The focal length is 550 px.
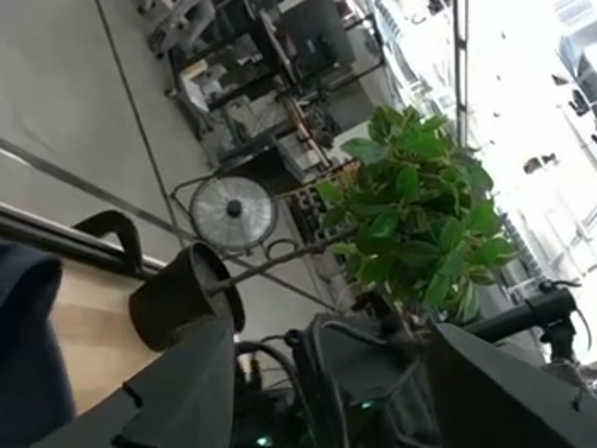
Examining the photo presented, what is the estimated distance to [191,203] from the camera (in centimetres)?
335.4

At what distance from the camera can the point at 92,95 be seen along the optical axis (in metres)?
2.978

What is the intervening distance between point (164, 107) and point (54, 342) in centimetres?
379.5

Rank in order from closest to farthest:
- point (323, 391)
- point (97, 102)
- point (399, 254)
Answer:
point (323, 391), point (399, 254), point (97, 102)

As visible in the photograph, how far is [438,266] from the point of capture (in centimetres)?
51.0

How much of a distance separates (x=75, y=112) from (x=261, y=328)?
161.0 cm

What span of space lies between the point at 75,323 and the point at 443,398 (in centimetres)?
48.6

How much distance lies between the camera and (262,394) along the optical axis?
0.375 m

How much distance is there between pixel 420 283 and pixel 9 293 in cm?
34.9

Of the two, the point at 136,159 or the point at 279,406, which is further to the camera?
the point at 136,159

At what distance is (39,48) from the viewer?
105.56 inches

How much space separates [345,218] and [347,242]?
0.112 feet

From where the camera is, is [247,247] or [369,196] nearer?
[369,196]

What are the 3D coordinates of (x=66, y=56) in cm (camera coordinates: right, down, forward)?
(-123.3, -88.8, 292.1)

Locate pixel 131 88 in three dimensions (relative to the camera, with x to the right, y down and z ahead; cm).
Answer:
(-107.8, -86.7, 354.0)

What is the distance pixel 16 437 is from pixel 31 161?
80.42 inches

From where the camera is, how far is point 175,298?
59.6 centimetres

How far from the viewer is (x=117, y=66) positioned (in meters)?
3.506

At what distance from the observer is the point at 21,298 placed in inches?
15.16

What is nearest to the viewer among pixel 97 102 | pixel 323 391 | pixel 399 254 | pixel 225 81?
pixel 323 391

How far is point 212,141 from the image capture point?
4336 mm

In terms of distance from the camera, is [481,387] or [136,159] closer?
[481,387]

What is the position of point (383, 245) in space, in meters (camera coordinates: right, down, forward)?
(0.082, 0.022, 0.533)
